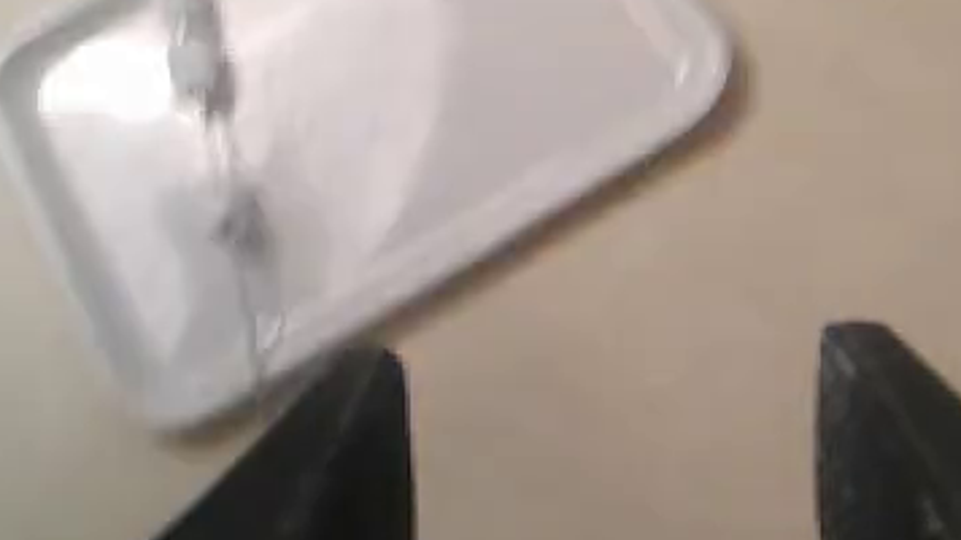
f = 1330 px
How far must the fingertips go to be at the skewer at 255,309? Round it. Reply in plain English.
Answer: Roughly 15 inches.
Advance the TCP 7.2 inches along its approach direction: would it remain short of the tray at 549,22?
Answer: Yes
which way to nudge the arm for the tray at 549,22, left or right
Reply in plain English.
Answer: Left, no doubt.
